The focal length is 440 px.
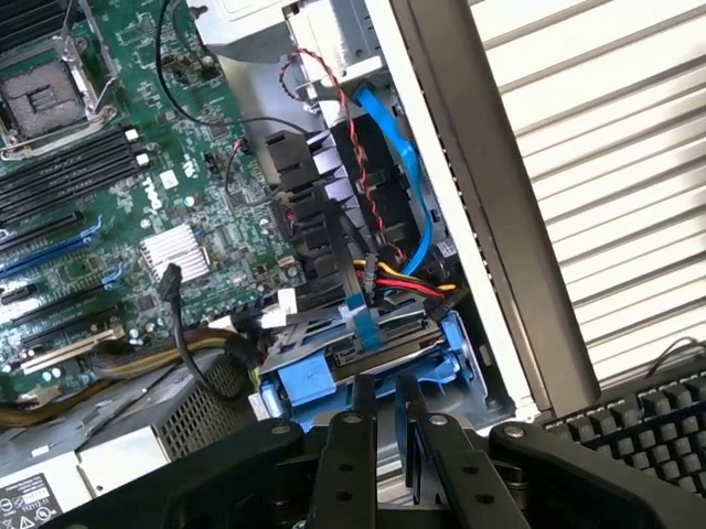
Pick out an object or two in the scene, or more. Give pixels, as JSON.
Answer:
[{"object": "blue cable", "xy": [413, 165]}, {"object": "disk", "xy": [332, 332]}]

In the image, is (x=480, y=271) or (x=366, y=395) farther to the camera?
(x=480, y=271)

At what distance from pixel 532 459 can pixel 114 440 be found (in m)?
0.221

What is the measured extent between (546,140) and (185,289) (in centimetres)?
34.2

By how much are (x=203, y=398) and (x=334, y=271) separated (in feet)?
0.410

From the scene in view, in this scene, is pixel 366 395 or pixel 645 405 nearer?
pixel 366 395

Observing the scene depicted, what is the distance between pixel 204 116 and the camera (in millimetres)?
355

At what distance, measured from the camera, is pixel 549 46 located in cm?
37.2

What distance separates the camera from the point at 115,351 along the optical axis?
310 millimetres

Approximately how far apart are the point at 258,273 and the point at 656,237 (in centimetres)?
36.1

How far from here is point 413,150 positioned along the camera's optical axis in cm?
21.6

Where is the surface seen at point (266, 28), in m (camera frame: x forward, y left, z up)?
(0.269, 0.054, 0.151)

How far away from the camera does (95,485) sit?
0.233 metres

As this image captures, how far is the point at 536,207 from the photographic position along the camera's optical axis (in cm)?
21.6

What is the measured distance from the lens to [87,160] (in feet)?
1.170

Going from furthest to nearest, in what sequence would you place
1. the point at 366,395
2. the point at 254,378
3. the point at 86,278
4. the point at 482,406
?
the point at 86,278
the point at 254,378
the point at 482,406
the point at 366,395

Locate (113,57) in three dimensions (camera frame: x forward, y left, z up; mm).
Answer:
(350, 195, 173)

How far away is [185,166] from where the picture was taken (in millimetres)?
360
